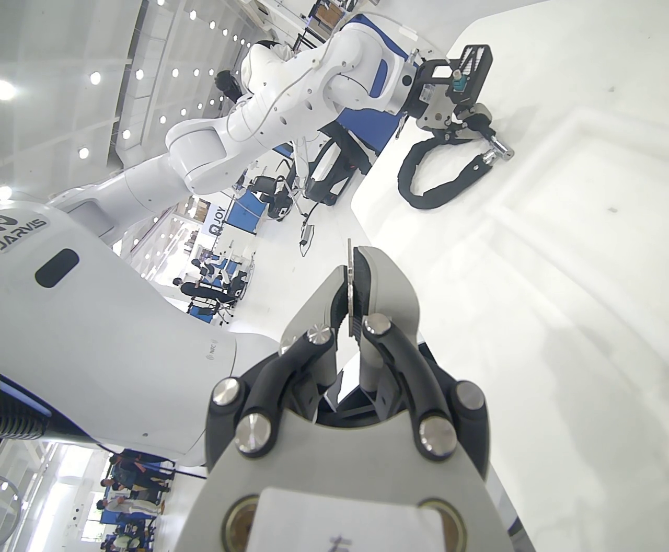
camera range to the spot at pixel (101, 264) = 34.3 centimetres.
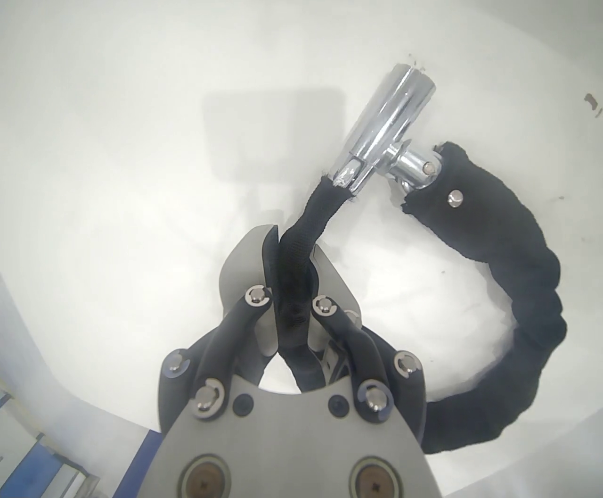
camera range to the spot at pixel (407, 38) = 8.5 centimetres.
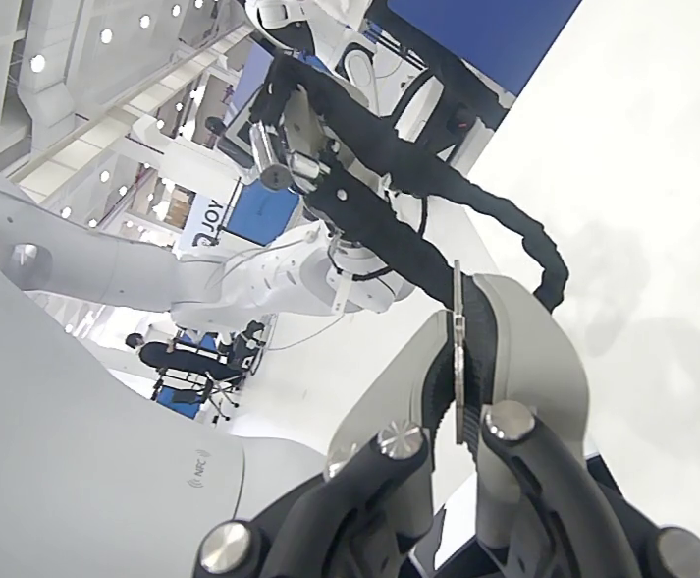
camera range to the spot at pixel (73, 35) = 504.6 centimetres.
